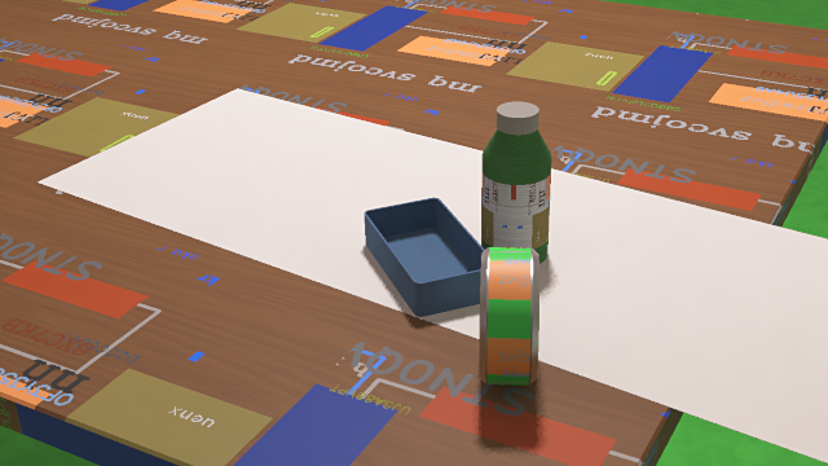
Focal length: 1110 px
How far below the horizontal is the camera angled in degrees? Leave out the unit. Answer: 29
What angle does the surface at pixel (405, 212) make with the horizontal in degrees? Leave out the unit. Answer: 90
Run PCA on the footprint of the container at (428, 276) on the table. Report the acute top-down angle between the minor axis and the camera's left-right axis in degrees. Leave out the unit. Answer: 20
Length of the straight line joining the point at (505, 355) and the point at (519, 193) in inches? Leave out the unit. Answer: 6.8
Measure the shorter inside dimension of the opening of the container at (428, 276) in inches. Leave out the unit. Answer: 2.3
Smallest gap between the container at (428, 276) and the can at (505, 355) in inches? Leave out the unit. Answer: 1.5
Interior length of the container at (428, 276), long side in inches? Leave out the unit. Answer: 4.5
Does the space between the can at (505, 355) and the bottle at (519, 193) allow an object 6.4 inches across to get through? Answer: nope
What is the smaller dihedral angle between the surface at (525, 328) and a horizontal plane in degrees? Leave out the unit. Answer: 67
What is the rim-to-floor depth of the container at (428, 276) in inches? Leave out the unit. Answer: 1.0
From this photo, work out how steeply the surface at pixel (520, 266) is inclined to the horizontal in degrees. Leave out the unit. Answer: 12
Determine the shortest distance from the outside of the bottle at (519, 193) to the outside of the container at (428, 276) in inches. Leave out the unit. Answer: 0.5
